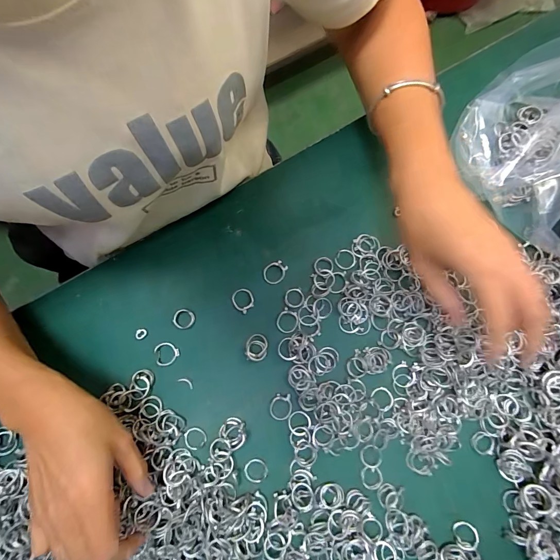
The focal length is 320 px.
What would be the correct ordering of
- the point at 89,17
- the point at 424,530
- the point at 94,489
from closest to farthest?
the point at 89,17 → the point at 94,489 → the point at 424,530

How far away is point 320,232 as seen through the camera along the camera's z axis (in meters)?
0.345

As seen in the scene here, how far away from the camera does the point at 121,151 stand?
0.198 metres

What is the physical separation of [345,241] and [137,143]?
0.219 m

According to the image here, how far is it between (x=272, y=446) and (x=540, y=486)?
0.240 metres

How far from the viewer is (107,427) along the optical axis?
0.804ft

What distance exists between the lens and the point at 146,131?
19.8cm

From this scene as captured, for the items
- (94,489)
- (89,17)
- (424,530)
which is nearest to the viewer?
(89,17)

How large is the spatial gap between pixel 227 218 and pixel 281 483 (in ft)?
0.872

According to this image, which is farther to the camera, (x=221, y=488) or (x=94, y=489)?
(x=221, y=488)

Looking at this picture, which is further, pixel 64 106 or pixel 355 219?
pixel 355 219

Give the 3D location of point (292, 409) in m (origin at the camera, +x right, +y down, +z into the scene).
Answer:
(0.013, 0.126, 0.318)

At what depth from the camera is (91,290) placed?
1.108ft

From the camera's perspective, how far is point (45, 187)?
192 millimetres

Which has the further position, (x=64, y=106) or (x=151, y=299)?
(x=151, y=299)

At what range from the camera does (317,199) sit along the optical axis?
350 millimetres

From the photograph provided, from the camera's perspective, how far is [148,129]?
19.7cm

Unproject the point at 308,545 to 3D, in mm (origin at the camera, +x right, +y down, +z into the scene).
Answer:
(25, 236, 295)

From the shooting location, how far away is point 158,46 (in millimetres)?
175

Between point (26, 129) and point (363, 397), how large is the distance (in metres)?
0.328

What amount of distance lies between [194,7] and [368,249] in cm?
24.9

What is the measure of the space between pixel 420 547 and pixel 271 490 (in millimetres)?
140

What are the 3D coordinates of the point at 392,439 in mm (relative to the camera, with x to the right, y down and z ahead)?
(106, 150, 311)
